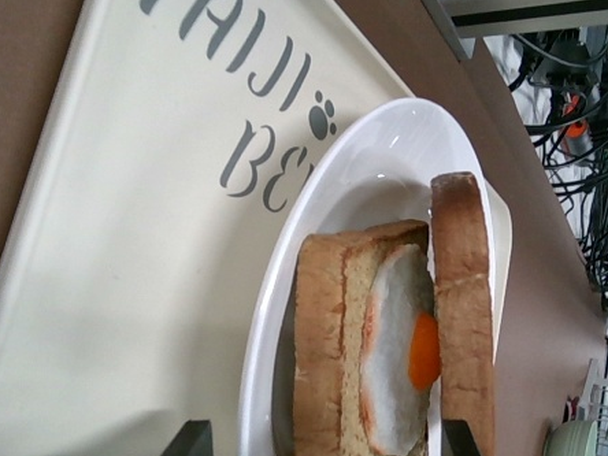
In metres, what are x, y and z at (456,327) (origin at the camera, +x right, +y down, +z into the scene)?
(0.056, 0.037, 0.190)

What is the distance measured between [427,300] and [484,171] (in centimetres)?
20.1

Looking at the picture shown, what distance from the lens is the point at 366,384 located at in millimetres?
182

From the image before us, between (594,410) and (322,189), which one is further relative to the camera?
(594,410)

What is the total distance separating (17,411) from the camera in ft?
0.430

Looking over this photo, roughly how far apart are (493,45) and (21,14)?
338 millimetres

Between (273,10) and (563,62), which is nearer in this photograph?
(273,10)

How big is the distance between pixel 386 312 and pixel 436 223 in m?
0.039

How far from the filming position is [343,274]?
0.549 ft

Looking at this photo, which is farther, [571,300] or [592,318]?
[592,318]

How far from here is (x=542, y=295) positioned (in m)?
0.591

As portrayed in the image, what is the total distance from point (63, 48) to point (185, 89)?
3.4 cm

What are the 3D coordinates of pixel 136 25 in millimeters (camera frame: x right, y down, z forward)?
(-44, -54, 147)

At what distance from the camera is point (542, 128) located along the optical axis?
49.8 centimetres

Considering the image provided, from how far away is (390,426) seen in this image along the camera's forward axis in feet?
0.649

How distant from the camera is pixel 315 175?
17.2 centimetres

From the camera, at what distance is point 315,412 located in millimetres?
168
